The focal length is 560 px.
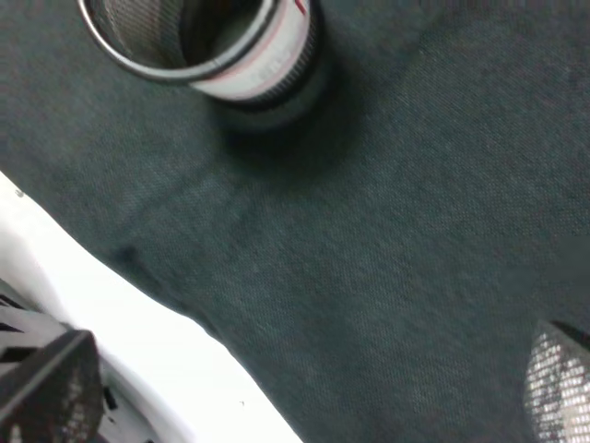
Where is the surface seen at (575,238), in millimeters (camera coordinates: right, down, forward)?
(138, 8, 281)

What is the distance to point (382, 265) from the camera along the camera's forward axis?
30.2 cm

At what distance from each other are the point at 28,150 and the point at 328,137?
18.5 centimetres

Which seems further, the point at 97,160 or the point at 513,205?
the point at 97,160

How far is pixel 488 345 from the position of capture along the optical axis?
0.962ft

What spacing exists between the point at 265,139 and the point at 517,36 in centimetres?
13.9

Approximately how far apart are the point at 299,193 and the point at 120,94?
12.1 centimetres

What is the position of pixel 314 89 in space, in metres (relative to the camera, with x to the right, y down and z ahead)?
(0.010, -0.072, 0.304)

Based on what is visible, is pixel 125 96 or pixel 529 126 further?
pixel 125 96

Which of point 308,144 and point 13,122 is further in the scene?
point 13,122

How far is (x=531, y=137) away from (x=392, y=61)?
0.263 feet

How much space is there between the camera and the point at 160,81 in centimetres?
22.7

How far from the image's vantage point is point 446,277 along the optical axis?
296mm

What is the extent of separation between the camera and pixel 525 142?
28.4cm

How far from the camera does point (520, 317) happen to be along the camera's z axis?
289mm

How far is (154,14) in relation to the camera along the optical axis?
10.76 inches

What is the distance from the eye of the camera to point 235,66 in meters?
0.23

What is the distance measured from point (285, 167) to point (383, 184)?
5.5 centimetres

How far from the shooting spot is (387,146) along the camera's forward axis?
0.979 feet

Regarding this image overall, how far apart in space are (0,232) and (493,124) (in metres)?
0.30

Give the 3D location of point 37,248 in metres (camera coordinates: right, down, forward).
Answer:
(-0.164, 0.016, 0.358)
